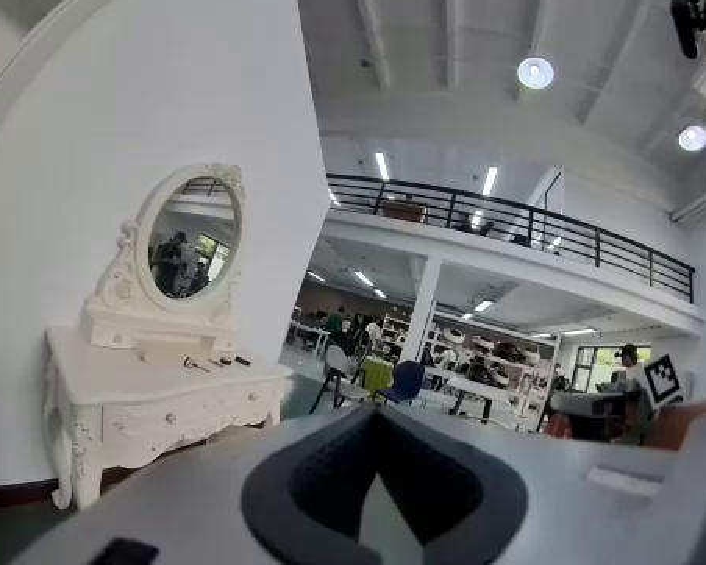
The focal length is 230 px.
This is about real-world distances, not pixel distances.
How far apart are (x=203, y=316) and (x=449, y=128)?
5.424 m

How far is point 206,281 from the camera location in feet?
3.623

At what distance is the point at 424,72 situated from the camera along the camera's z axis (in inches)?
152.35

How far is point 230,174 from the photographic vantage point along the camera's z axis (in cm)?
101.6

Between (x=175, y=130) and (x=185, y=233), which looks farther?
(x=185, y=233)

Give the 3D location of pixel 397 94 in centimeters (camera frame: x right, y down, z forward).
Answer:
(90.8, -411.0, 432.4)

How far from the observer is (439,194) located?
3.851m

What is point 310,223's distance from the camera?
183.8 centimetres

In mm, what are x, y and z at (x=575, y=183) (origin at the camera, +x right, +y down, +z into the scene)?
(4354, -2019, 3370)

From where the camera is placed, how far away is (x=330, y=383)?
220.0cm

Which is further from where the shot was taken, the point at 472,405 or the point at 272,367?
the point at 472,405

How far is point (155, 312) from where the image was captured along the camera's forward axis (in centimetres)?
83.9

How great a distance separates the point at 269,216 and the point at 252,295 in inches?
19.47

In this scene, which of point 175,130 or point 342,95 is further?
point 342,95

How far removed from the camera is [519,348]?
294.2cm

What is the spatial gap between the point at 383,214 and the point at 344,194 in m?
0.898

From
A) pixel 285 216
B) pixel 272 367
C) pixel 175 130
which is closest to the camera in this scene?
pixel 175 130

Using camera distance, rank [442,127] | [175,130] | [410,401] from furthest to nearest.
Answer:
[442,127] → [410,401] → [175,130]

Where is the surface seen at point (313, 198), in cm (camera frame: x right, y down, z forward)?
(-31.5, -65.5, 179.6)

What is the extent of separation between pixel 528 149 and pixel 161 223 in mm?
5753

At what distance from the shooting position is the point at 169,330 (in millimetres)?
846

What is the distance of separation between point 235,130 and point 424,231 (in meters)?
2.991

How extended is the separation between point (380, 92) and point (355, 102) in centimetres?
61.6
